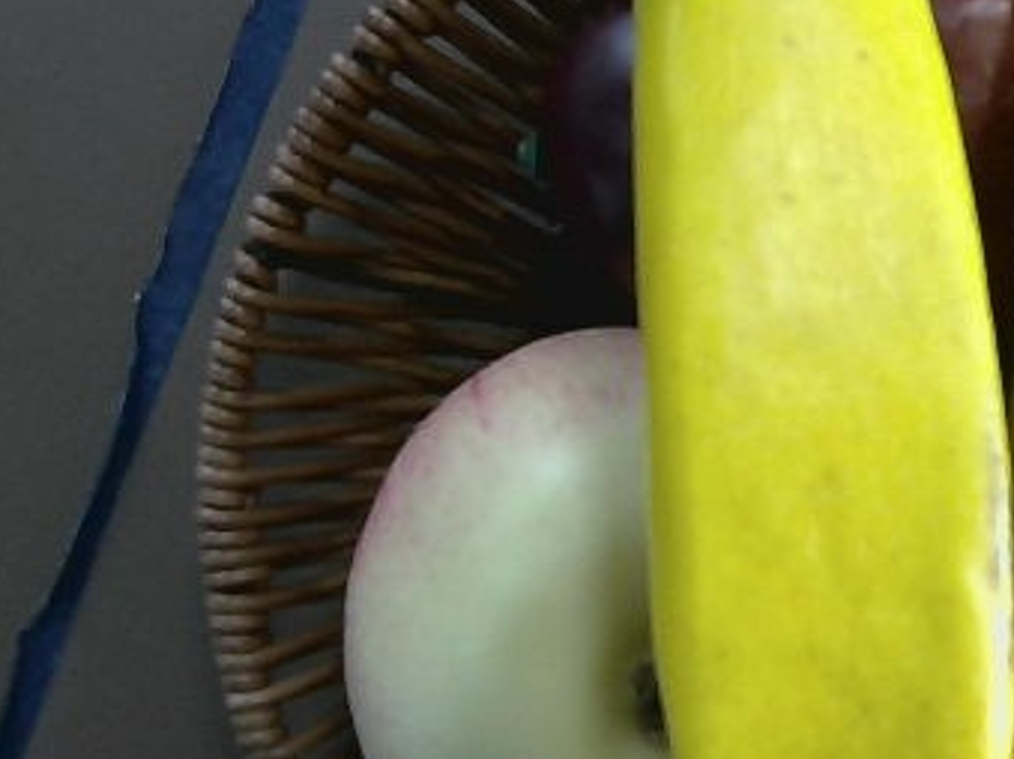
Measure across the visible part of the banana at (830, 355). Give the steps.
Real size: about 3.3 cm
Edge pixels: (647, 362), (994, 349)
Size in the image = sqrt((994 - 647)^2 + (362 - 349)^2) = 347 px
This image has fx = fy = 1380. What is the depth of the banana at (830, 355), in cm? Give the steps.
Depth = focal length * real size / size in the image = 1380 * 3.3 / 347 = 13.1 cm
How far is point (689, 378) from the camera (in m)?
0.133
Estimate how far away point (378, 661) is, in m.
0.178
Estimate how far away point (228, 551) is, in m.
0.210
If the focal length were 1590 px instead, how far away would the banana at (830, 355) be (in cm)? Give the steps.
Depth = focal length * real size / size in the image = 1590 * 3.3 / 347 = 15.1 cm
